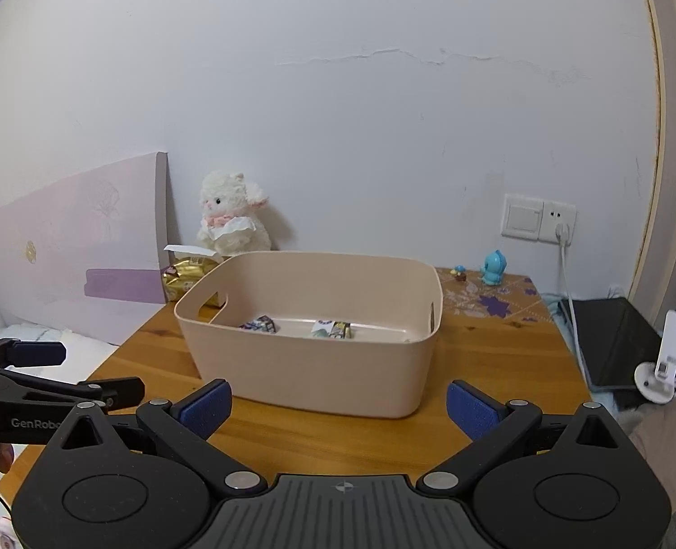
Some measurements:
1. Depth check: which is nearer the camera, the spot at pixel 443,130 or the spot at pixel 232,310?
the spot at pixel 232,310
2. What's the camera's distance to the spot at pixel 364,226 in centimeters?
approx. 72.7 cm
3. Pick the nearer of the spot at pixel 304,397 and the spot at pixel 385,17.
the spot at pixel 304,397
